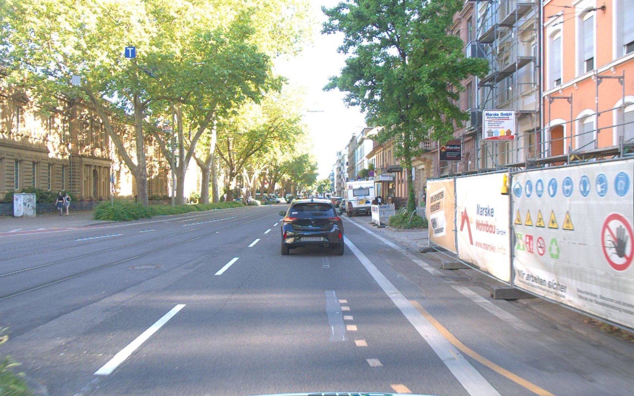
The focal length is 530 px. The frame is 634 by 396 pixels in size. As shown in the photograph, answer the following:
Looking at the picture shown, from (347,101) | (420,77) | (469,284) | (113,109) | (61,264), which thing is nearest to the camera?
(469,284)

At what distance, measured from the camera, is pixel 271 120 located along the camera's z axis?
241ft

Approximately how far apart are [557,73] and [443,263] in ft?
38.1

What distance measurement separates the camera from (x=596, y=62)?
16.9 m

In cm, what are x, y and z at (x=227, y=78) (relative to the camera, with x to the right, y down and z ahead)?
(-606, -708, 3402)

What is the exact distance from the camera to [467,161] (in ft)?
105

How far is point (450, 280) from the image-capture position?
10.3 meters

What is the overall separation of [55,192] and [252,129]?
86.0ft

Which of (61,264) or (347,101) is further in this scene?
(347,101)

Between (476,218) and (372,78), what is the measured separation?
48.2ft

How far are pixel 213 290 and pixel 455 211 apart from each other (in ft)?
19.8

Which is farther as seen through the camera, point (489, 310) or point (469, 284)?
point (469, 284)

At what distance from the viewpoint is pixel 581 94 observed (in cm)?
1790

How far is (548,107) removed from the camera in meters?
20.5

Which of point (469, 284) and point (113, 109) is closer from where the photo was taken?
point (469, 284)

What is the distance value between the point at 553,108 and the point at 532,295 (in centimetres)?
1360

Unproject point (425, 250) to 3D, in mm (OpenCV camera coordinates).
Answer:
(2990, 1537, 15465)

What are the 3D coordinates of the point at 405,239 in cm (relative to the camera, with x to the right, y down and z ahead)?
(306, 158, 1960)

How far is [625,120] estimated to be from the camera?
15.7m

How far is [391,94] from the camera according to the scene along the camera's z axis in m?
23.5

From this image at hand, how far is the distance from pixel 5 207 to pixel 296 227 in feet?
118

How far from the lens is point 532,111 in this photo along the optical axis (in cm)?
2081

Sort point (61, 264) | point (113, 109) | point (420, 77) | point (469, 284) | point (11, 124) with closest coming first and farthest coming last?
point (469, 284), point (61, 264), point (420, 77), point (11, 124), point (113, 109)
